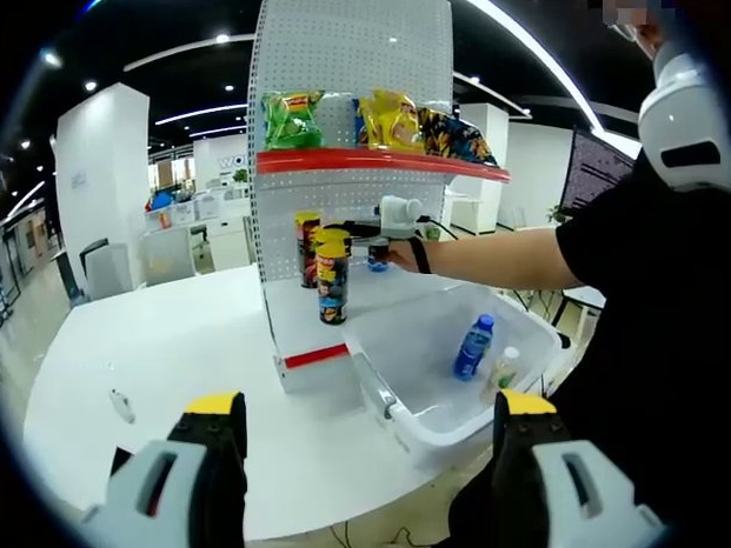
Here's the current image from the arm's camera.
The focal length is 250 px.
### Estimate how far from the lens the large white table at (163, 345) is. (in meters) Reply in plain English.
The estimated depth of the large white table at (163, 345) from the camera is 0.632 m.

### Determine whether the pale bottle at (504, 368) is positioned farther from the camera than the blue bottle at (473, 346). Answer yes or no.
No

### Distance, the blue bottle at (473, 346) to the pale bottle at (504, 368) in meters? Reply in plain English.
The 3D distance between the blue bottle at (473, 346) and the pale bottle at (504, 368) comes to 0.098 m.

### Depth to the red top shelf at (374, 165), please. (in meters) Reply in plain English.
The estimated depth of the red top shelf at (374, 165) from the camera is 0.443 m.

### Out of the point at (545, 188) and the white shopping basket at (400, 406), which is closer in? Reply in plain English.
Of the point at (545, 188) and the white shopping basket at (400, 406), the lower depth value goes to the white shopping basket at (400, 406).

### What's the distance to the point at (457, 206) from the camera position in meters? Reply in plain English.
The point at (457, 206) has a depth from the camera of 4.489 m.

